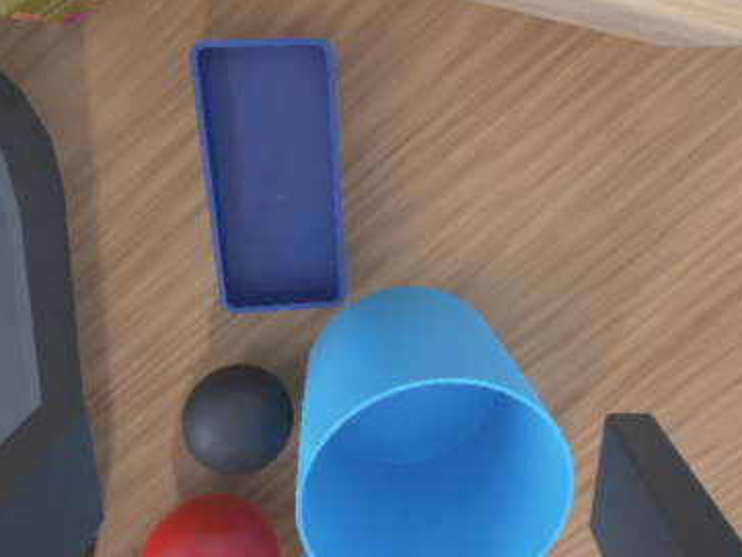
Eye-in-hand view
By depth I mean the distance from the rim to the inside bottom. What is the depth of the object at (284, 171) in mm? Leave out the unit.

13

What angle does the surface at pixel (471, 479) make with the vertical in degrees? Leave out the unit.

2

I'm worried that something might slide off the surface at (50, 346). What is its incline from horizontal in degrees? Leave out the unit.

90

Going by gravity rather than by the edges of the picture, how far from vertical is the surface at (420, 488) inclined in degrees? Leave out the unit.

2

